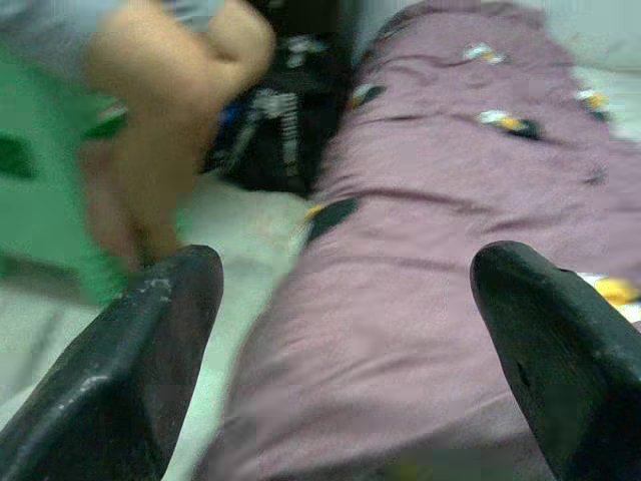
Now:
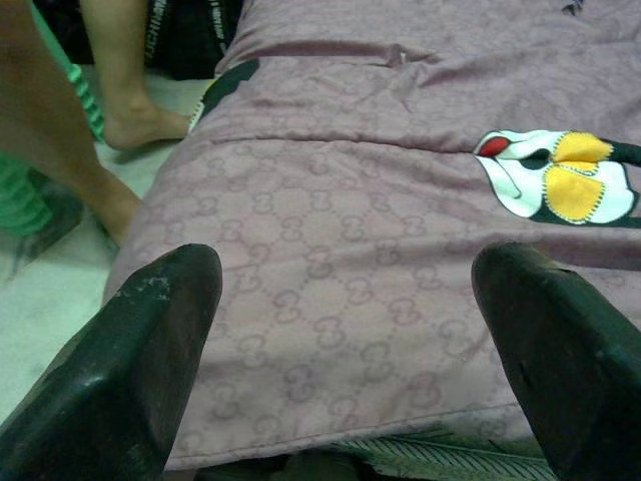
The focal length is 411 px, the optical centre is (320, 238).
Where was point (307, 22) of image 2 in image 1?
[394, 173]
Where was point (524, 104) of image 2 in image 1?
[569, 250]
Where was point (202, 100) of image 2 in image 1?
[306, 221]
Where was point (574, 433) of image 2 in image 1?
on the gripper
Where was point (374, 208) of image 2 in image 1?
[468, 319]
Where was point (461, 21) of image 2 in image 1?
[510, 182]
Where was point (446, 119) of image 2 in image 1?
hidden
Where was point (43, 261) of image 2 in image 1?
hidden
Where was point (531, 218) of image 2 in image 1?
hidden
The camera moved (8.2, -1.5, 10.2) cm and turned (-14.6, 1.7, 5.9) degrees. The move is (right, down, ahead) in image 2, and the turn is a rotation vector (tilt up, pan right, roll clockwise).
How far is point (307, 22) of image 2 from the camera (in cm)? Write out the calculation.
Same point in image 1: (394, 173)
Lens distortion: small
Without the rotation = (394, 173) rotated by (14.6, -1.7, -5.9) degrees = (374, 52)
Parallax in x = 374 - 307 = 67 px
Pixels from centre = 374 - 320 = 54 px
Depth = (focal length * move right - pixels from centre * move ahead) / parallax = (411 * 8.2 - 54 * 10.2) / 67 = (3370.2 - 550.8) / 67 = 2819.4 / 67 = 42.1 cm
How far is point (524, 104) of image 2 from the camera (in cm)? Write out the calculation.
Same point in image 1: (569, 250)
Lens distortion: small
Without the rotation = (569, 250) rotated by (14.6, -1.7, -5.9) degrees = (555, 119)
Parallax in x = 555 - 524 = 31 px
Pixels from centre = 555 - 320 = 235 px
Depth = (focal length * move right - pixels from centre * move ahead) / parallax = (411 * 8.2 - 235 * 10.2) / 31 = (3370.2 - 2397) / 31 = 973.2 / 31 = 31.4 cm
